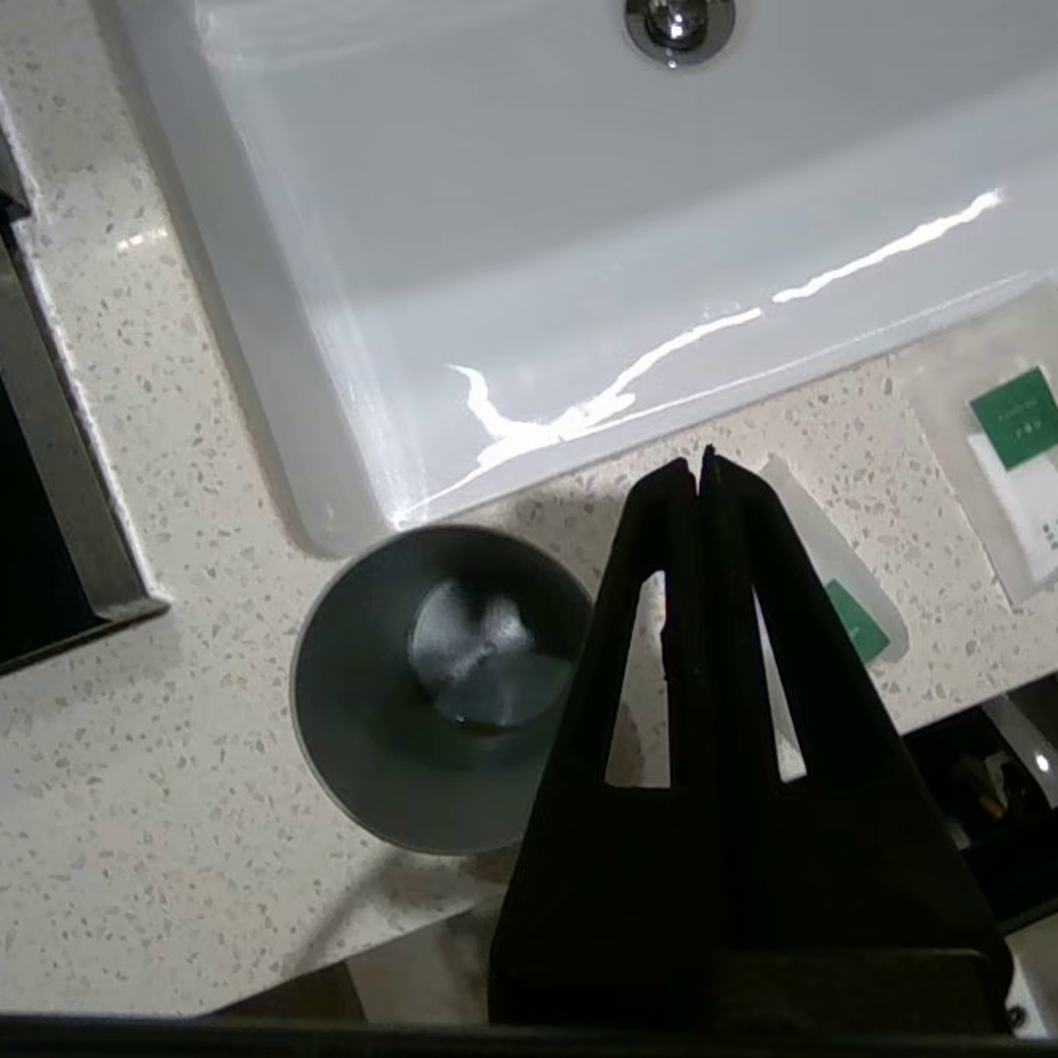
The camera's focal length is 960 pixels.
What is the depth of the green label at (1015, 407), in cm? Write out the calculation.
Actual size ≈ 2.8 cm
Opposite edges: (1003, 383), (1040, 454)
Apparent size = √((1040 − 1003)² + (454 − 383)²) = 80 px
Depth = focal length × actual size / apparent size = 960 × 2.8 / 80 = 33.6 cm
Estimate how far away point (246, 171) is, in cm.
44.9
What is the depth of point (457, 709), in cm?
28.5
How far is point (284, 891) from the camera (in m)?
0.328
